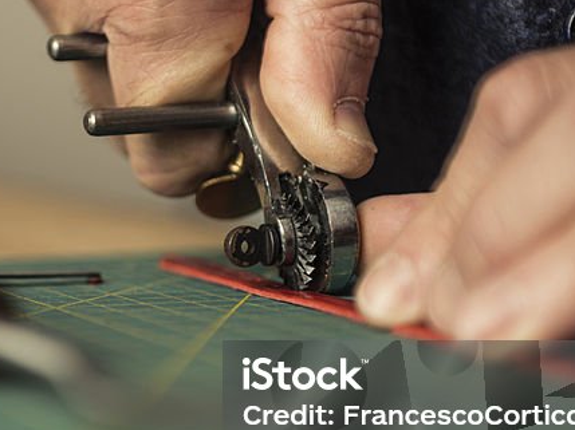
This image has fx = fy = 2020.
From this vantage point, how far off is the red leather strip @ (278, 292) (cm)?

~46.1 centimetres

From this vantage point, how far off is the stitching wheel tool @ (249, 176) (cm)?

~51.1 centimetres

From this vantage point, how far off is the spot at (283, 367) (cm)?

~35.2 centimetres

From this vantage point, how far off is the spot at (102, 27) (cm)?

~52.1 centimetres

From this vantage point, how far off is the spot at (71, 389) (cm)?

~34.0 centimetres

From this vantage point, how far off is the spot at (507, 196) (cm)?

~35.5 centimetres

